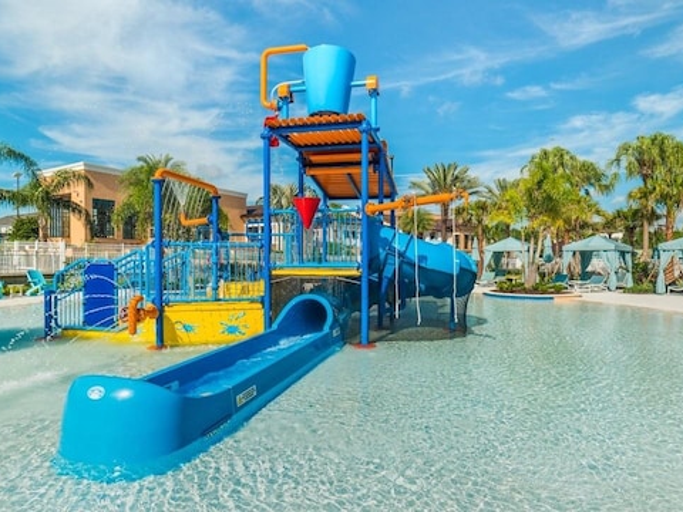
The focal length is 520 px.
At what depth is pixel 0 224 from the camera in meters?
60.1

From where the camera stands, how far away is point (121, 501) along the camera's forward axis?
13.2 feet

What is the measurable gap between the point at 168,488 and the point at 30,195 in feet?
112

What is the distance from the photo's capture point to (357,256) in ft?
37.5

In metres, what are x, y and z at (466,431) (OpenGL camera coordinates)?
(1.38, -1.96, -5.78)

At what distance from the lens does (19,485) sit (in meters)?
4.28

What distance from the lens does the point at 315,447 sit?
17.3 ft

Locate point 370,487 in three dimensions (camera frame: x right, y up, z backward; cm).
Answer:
(25, -196, -438)

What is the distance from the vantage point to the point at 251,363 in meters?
8.13

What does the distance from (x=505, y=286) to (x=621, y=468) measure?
20605 millimetres

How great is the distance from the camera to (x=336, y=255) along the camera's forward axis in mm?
11993

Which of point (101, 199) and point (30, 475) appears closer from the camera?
point (30, 475)

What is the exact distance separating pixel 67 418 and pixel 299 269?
248 inches

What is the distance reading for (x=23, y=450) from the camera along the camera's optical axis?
198 inches

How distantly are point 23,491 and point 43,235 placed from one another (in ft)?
120

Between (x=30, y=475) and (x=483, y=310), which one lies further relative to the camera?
(x=483, y=310)

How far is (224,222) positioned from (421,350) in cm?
3615

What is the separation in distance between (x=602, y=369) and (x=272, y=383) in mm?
5853

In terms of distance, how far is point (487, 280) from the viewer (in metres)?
32.4

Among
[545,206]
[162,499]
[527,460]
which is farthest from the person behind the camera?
[545,206]

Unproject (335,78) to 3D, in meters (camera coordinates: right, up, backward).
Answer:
(-0.14, 3.64, -10.61)

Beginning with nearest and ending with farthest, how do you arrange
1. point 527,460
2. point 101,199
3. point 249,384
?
point 527,460 → point 249,384 → point 101,199

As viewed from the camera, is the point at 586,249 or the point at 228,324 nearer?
the point at 228,324
